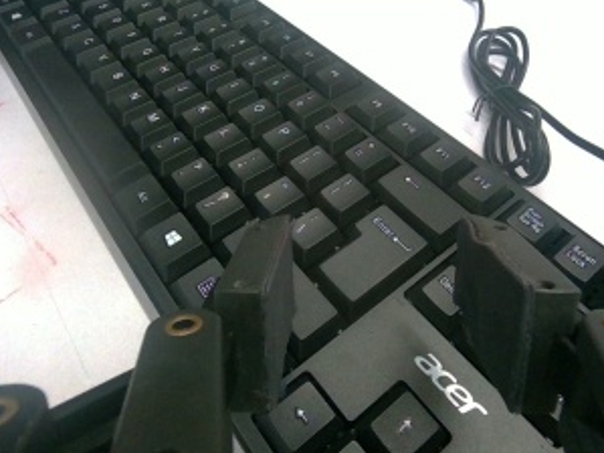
**How much further away from here is point (x=342, y=249) than point (x=508, y=352)? Answer in centimetres.**
6.8 cm

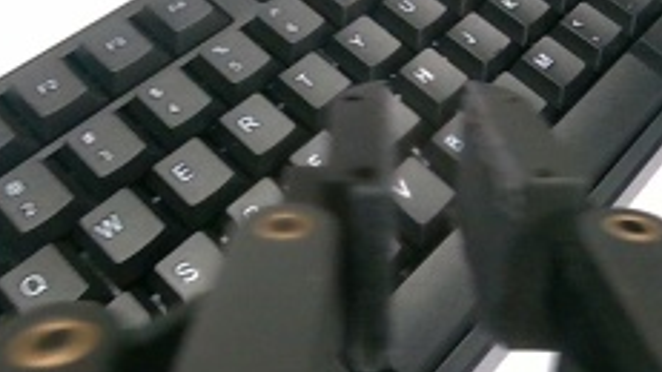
**How much further away from here is point (x=170, y=12) than point (x=325, y=293)? Answer in centimetres.**
9.5 cm

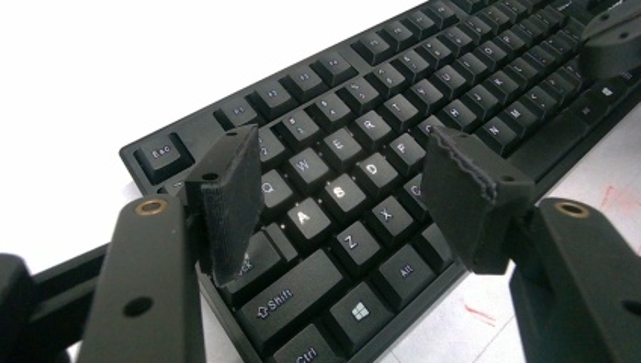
**How much further away from here is point (x=61, y=50) than point (x=563, y=244)? Answer in centimetres.**
12.0 cm

